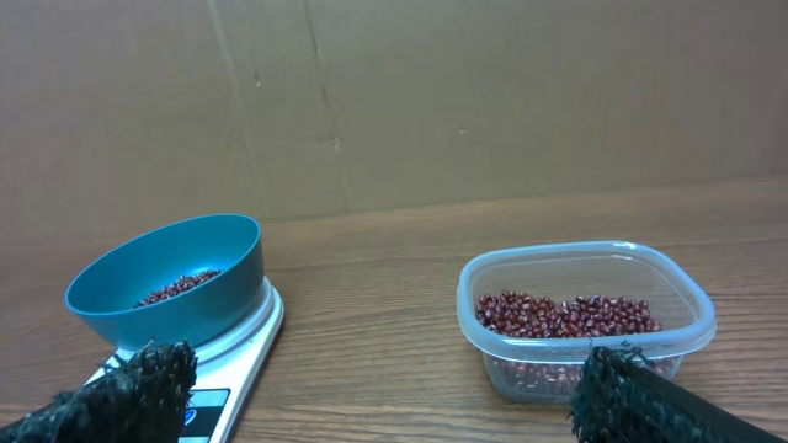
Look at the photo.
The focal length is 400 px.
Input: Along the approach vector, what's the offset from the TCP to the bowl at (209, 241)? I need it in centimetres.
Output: 32.2
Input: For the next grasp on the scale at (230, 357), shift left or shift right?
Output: left
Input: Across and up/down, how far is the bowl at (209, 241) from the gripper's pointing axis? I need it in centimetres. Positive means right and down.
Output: [-20.5, 13.6]
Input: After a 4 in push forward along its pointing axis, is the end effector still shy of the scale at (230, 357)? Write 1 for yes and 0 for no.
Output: 1
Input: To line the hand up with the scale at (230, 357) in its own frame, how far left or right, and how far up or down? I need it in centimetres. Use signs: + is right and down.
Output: [-14.2, 18.4]
